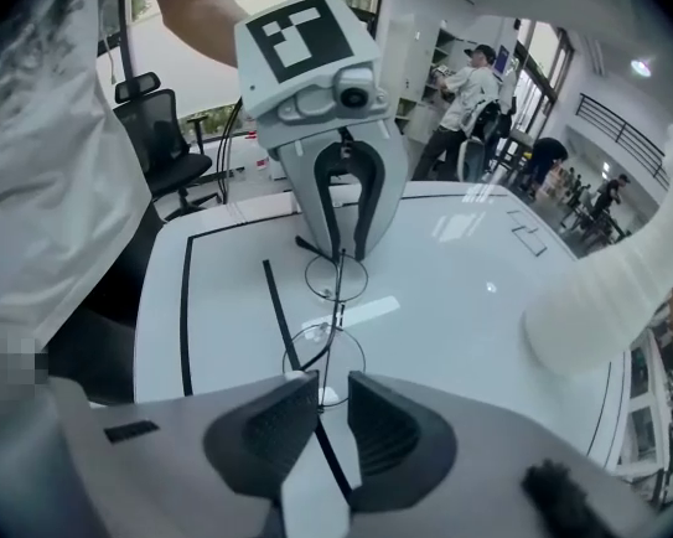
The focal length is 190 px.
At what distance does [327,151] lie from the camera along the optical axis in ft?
0.430

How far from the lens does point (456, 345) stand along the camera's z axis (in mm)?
138

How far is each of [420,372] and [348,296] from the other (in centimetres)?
8.4

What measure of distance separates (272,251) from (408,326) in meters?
0.145

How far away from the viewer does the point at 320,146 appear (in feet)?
0.413

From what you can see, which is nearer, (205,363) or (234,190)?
(205,363)

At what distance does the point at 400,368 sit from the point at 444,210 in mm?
260

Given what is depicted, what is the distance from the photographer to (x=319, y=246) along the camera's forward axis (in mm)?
149

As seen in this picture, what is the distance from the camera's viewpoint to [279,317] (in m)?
0.139

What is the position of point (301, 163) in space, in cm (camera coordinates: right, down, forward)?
(-2.6, -8.0, 12.9)

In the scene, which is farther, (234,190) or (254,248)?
(234,190)

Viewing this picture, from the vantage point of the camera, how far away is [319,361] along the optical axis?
0.123 meters

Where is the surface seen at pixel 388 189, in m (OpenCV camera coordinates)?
(0.040, -0.061, 0.134)

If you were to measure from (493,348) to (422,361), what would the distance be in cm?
8.3

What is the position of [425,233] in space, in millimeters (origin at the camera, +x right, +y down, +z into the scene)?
(115, -47, 227)

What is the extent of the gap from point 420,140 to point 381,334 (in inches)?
98.96

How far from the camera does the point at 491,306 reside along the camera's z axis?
0.166 meters

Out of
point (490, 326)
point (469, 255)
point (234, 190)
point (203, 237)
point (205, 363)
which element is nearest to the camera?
point (205, 363)

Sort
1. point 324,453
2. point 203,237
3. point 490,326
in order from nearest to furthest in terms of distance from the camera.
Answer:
point 324,453
point 490,326
point 203,237

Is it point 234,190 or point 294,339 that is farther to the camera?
point 234,190

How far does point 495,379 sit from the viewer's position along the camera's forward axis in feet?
0.386

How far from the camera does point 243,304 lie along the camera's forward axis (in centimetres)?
14.2

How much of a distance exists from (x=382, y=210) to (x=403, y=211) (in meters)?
0.133
